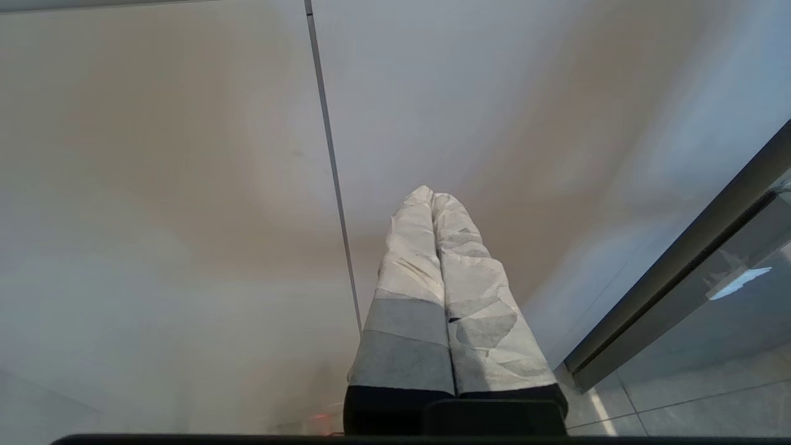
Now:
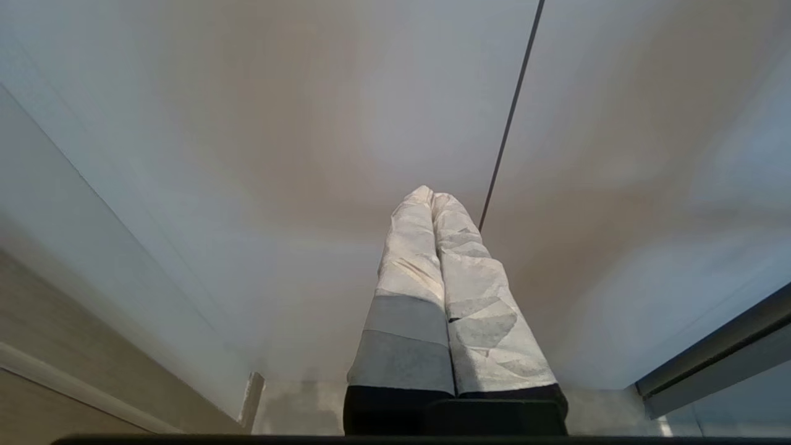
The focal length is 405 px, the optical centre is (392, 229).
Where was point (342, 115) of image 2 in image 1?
[121, 178]
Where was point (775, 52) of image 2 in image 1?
[574, 52]
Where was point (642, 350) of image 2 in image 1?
[558, 332]
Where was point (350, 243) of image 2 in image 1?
[205, 299]
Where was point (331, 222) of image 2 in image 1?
[172, 284]
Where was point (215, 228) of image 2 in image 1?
[32, 314]
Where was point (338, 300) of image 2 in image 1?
[223, 353]
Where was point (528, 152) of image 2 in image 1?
[360, 182]
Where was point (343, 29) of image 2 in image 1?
[68, 86]
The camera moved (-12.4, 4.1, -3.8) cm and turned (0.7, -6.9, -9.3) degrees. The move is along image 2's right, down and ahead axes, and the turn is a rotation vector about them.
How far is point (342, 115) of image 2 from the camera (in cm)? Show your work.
Same point in image 1: (121, 178)
Lens distortion: small
Corrected for the turn = (121, 178) rotated by (-0.7, 6.9, 9.3) degrees = (197, 150)
Disparity in x = 197 - 342 = -145 px
Pixels from centre = 197 - 392 = -195 px
Depth = (focal length * move right - pixels from centre * move ahead) / disparity = (405 * (-12.4) - (-195) * (-3.8)) / (-145) = (-5022 - 741) / (-145) = -5763 / (-145) = 39.7 cm
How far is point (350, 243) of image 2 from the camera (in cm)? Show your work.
Same point in image 1: (205, 299)
Lens distortion: small
Corrected for the turn = (205, 299) rotated by (-0.7, 6.9, 9.3) degrees = (252, 275)
Disparity in x = 252 - 350 = -98 px
Pixels from centre = 252 - 392 = -140 px
Depth = (focal length * move right - pixels from centre * move ahead) / disparity = (405 * (-12.4) - (-140) * (-3.8)) / (-98) = (-5022 - 532) / (-98) = -5554 / (-98) = 56.7 cm
